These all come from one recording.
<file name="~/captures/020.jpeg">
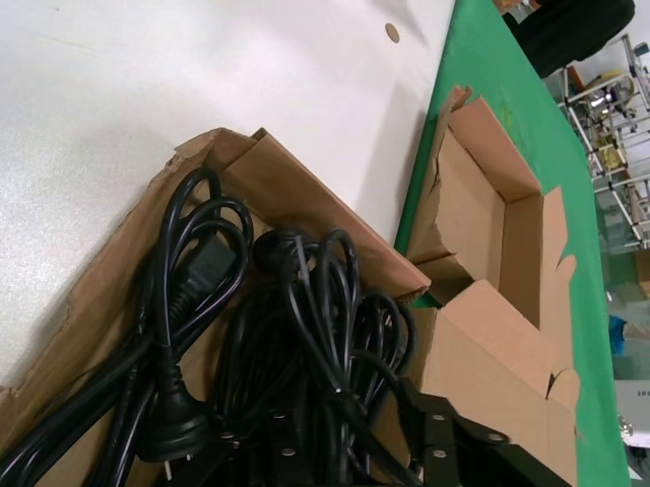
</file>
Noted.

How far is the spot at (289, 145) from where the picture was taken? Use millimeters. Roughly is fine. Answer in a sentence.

It's 327 mm away.

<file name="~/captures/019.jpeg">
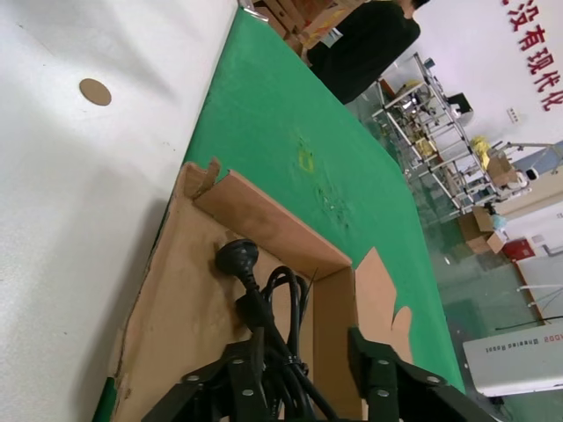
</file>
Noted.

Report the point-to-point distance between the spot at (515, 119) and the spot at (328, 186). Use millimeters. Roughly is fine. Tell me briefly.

Roughly 5550 mm.

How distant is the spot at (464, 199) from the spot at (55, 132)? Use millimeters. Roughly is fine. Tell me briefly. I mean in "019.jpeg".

Estimated: 5661 mm.

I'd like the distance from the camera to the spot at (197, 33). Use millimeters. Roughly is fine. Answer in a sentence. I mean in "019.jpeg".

I'd estimate 450 mm.

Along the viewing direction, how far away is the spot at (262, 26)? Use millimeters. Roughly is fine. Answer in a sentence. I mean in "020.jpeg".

It's 340 mm away.

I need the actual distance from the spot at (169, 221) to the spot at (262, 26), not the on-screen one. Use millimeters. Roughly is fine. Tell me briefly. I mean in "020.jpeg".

Roughly 227 mm in a straight line.

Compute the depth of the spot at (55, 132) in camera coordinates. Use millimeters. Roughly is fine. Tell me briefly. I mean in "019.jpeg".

Roughly 246 mm from the viewpoint.

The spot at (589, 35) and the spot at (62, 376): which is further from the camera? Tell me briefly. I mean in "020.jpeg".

Probably the spot at (589, 35).

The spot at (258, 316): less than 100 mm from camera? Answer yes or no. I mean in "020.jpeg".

No.

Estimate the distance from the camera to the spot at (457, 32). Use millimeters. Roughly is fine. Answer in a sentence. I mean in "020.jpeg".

Its depth is about 624 mm.

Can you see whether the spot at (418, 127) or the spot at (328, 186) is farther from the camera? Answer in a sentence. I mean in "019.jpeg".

That's the spot at (418, 127).

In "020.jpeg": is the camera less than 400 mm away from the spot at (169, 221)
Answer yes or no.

Yes.

